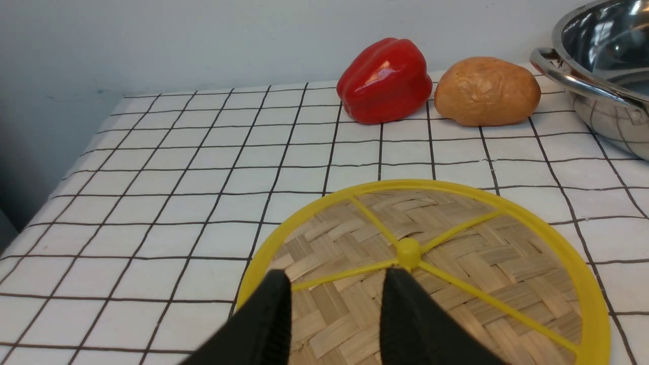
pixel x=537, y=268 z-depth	281 millimeters
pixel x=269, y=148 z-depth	455 millimeters
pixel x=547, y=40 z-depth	528 millimeters
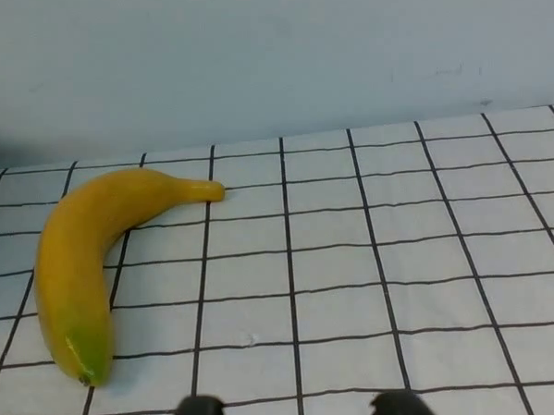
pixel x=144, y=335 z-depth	407 millimeters
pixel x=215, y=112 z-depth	582 millimeters
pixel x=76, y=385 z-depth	379 millimeters
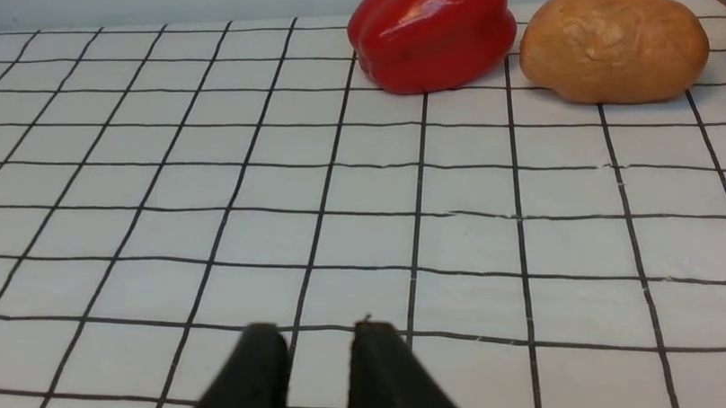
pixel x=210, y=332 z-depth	335 millimeters
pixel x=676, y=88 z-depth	438 millimeters
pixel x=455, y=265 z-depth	361 millimeters
